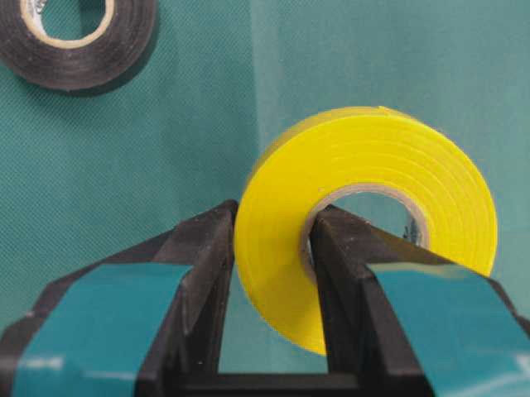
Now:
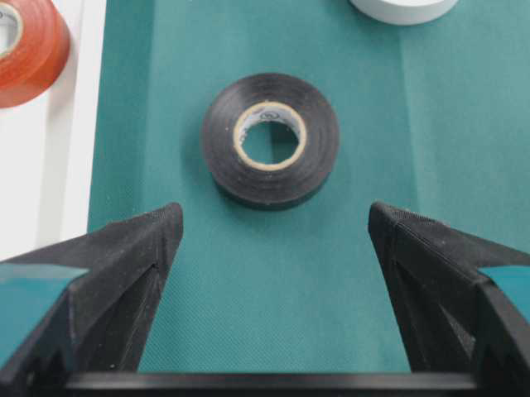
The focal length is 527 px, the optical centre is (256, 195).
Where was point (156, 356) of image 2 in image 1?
out of view
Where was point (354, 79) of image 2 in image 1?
out of view
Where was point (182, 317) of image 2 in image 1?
out of view
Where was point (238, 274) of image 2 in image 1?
[43, 172]
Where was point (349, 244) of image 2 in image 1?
[175, 135]
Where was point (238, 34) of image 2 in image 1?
out of view
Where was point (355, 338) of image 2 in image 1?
hidden
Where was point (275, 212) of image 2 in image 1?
[86, 98]
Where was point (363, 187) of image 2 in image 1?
[192, 67]
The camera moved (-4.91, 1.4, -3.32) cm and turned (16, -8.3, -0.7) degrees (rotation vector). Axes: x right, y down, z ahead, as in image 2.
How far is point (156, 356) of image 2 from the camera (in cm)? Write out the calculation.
Same point in image 1: out of view, so can't triangulate
Estimated depth ≈ 25.4 cm
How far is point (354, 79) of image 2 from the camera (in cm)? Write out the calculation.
Same point in image 1: out of view, so can't triangulate
Estimated depth ≈ 29.1 cm
